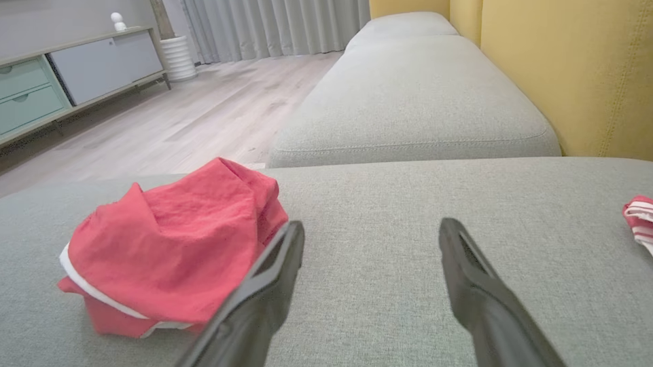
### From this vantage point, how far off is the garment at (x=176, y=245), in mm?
Looks like 228 mm.

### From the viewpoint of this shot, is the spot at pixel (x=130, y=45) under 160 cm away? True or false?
False.

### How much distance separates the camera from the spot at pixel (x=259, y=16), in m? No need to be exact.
Around 3.54 m.

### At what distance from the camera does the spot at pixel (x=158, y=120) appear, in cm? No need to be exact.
Maybe 221 cm.

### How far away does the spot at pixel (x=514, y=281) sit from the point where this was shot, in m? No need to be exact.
Approximately 0.23 m.

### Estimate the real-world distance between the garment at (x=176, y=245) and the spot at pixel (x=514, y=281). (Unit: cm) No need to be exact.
The distance is about 24 cm.

